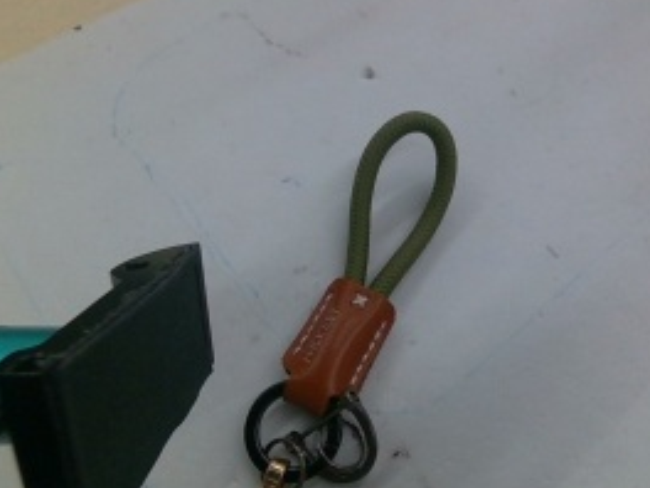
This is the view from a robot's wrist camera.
How far is the point at x=469, y=80 from where the picture was taken?
A. 49.3 centimeters
B. 32.5 centimeters
C. 21.4 centimeters
C
how far away is the point at x=230, y=247 from the camera in this shot
A. 27.2 centimeters
B. 19.0 centimeters
B
What depth would a depth sensor at the camera report for the point at x=390, y=126?
A. 2.6 centimeters
B. 5.1 centimeters
C. 19.3 centimeters
D. 9.9 centimeters
C
The point at x=636, y=457 is how far from the camera?
A. 14.9 centimeters
B. 35.3 centimeters
C. 22.9 centimeters
A
Camera-to-point at x=249, y=247 range?
A. 37.6 centimeters
B. 19.0 centimeters
B
Please report the distance between the lens and the point at x=38, y=104.
A. 22.4 centimeters
B. 47.9 centimeters
A
